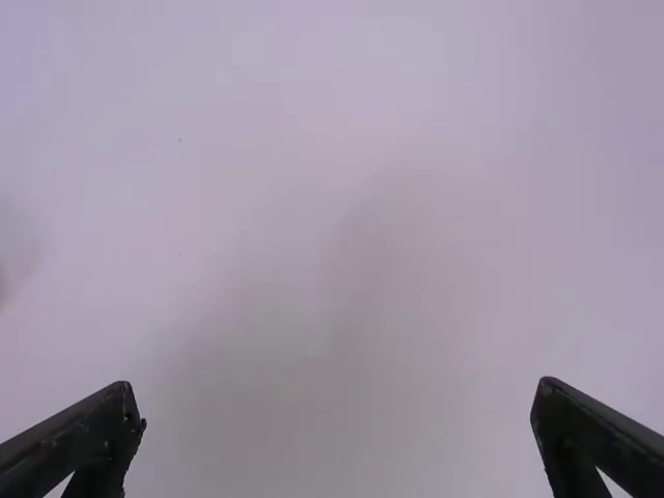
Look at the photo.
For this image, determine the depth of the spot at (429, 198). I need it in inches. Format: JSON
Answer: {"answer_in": 8.1}
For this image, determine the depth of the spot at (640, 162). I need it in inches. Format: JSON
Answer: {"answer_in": 9.3}
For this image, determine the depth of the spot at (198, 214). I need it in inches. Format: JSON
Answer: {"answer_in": 7.1}
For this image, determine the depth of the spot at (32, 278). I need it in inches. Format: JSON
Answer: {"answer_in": 6.4}
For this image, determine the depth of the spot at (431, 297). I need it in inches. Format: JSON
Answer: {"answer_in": 7.9}
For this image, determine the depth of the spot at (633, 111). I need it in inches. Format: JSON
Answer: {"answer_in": 9.5}
